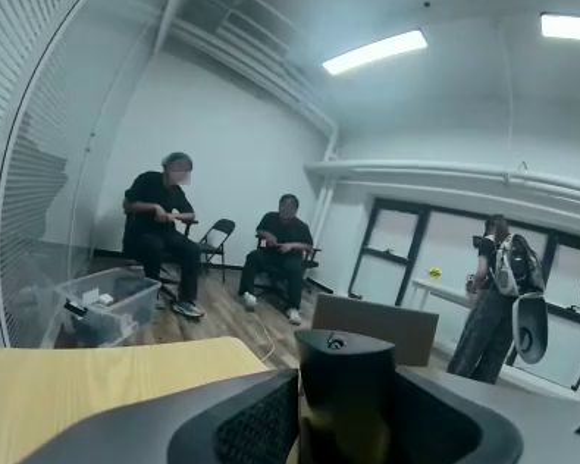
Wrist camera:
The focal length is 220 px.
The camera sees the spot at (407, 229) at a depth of 3.05 m.
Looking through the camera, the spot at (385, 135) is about 3.18 m away.
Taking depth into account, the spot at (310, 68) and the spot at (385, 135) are 1.54 m apart.
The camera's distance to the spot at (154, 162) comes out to 2.70 m.
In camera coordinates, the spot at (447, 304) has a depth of 2.33 m.
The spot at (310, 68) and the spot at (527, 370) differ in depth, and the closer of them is the spot at (527, 370).
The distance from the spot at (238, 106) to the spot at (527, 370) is 5.27 m.
